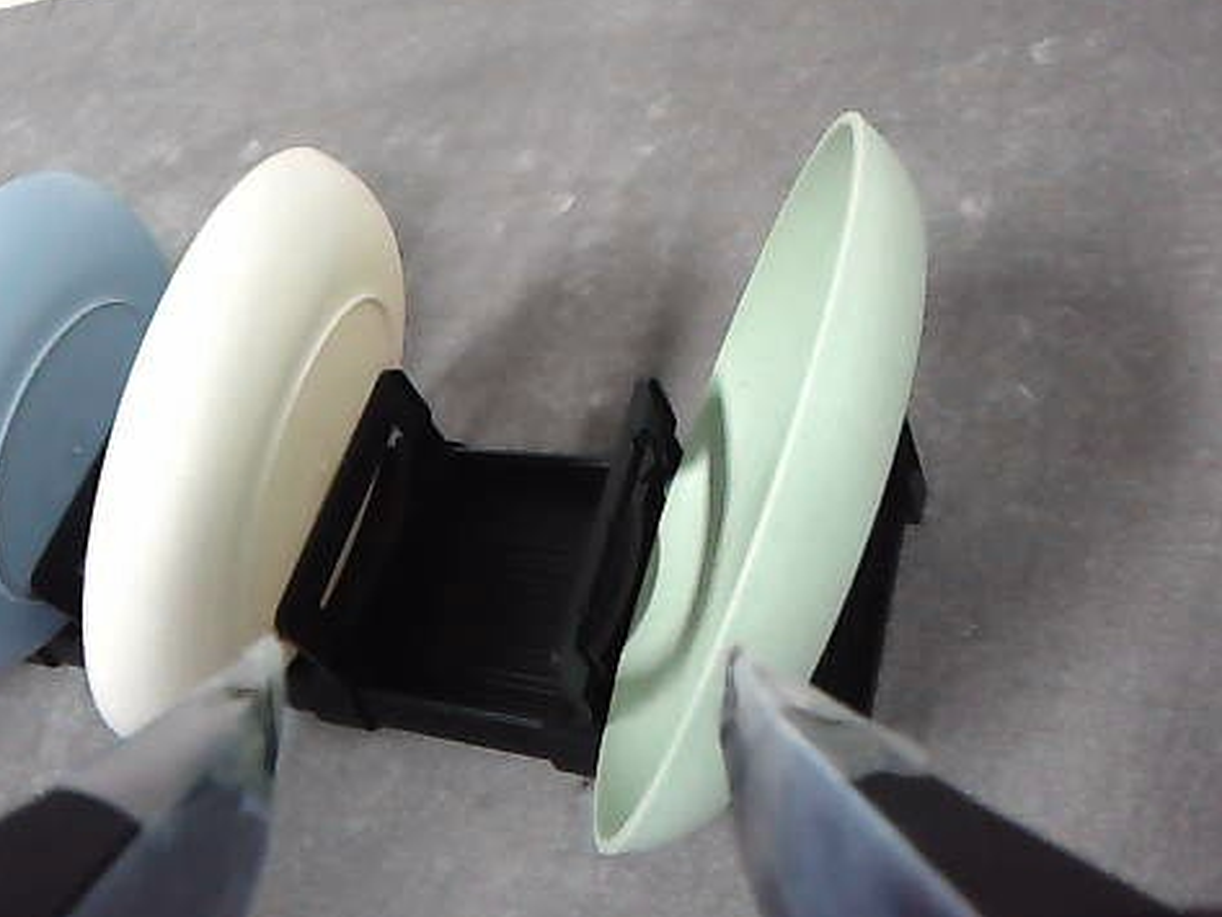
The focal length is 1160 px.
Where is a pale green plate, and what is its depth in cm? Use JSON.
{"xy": [776, 492], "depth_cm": 21.5}
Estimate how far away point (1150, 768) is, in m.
0.320
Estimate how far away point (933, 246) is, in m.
0.445
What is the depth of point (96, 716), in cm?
48.7
